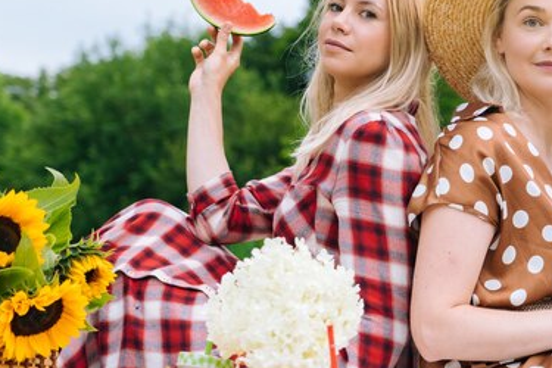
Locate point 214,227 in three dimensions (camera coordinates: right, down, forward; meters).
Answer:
(-0.26, 0.18, 5.37)

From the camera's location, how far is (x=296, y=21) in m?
36.4

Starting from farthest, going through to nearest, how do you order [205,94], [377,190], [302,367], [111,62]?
[111,62]
[205,94]
[377,190]
[302,367]

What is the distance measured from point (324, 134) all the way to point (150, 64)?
29.8 meters

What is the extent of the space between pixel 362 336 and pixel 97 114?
2957 centimetres

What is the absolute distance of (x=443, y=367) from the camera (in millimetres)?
4425

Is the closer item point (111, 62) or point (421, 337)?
point (421, 337)

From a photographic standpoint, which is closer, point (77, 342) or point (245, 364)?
point (245, 364)

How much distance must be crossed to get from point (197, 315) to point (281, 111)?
95.9ft

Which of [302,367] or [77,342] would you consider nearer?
[302,367]

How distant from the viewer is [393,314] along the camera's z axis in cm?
465

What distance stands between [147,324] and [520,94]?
1.66m

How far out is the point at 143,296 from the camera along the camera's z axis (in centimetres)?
500

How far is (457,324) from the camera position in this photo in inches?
167

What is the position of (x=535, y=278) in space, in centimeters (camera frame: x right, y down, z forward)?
(89, 33, 441)

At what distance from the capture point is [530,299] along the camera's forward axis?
14.5 feet

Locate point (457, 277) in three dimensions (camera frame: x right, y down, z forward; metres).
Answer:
(0.60, 0.31, 4.29)

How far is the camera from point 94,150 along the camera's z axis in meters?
33.3

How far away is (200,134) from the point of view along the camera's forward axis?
18.2ft

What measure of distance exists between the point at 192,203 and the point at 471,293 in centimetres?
153

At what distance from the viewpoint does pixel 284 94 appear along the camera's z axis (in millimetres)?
36529

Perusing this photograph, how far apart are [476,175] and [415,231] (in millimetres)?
387

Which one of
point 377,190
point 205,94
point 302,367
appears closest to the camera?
point 302,367
